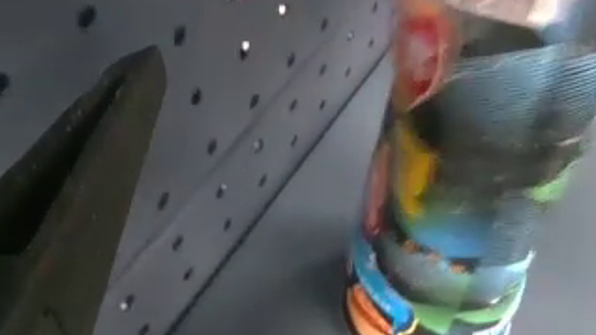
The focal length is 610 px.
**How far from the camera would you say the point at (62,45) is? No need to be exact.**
Around 13 cm

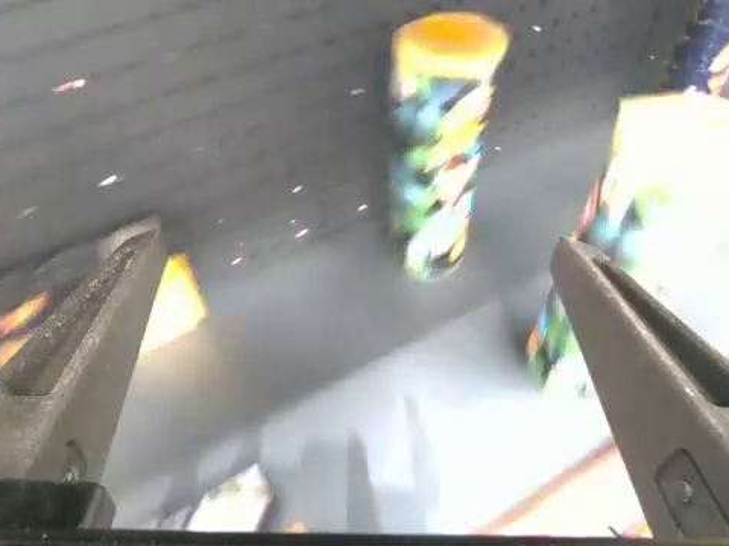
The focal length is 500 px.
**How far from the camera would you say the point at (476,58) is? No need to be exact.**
Around 33 cm

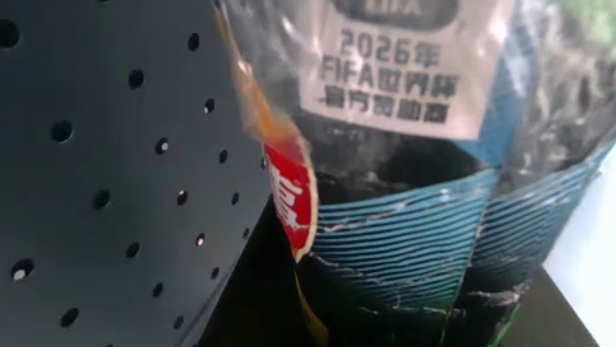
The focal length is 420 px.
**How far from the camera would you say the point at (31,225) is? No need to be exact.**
Around 10 cm

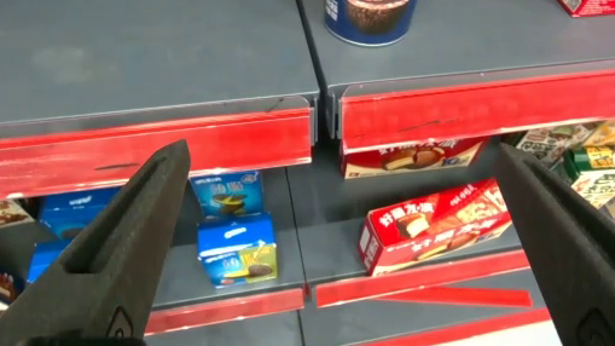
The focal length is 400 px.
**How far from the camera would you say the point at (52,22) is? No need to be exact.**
Around 29 cm

